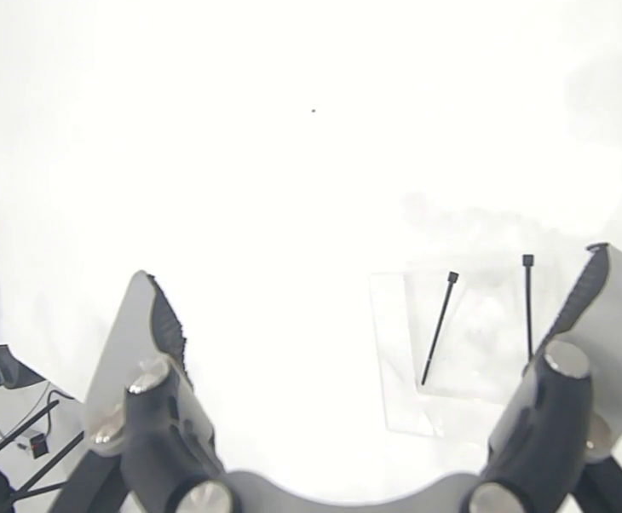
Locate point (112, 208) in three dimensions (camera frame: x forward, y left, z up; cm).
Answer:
(42.5, 19.6, 5.1)

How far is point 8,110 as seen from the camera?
53.2 centimetres

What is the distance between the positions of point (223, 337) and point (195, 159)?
6.09 inches

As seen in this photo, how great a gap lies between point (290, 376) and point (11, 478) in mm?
3544

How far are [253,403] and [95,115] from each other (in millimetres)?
324

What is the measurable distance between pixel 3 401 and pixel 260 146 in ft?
11.11

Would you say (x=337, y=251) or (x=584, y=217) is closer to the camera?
(x=584, y=217)

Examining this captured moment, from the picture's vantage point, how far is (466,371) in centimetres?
21.9

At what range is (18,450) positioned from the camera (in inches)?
108.43

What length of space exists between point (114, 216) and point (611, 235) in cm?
43.0

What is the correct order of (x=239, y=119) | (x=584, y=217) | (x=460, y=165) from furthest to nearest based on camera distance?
(x=239, y=119) → (x=460, y=165) → (x=584, y=217)

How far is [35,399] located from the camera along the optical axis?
2513 mm

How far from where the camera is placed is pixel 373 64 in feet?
0.74

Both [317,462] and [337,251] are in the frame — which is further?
[317,462]

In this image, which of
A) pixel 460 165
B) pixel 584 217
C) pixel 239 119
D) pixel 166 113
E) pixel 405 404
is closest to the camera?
pixel 584 217

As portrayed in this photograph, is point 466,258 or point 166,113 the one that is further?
point 166,113

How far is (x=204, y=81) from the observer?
0.32 meters

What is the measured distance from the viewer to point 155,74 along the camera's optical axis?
0.35 meters

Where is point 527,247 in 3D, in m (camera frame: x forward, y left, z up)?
(0.190, -0.118, 0.005)

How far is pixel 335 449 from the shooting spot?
0.29 metres

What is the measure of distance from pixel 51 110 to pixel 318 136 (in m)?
0.36

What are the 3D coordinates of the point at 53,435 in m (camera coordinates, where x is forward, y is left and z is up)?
(2.492, 1.477, -1.054)

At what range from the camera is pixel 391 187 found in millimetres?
233
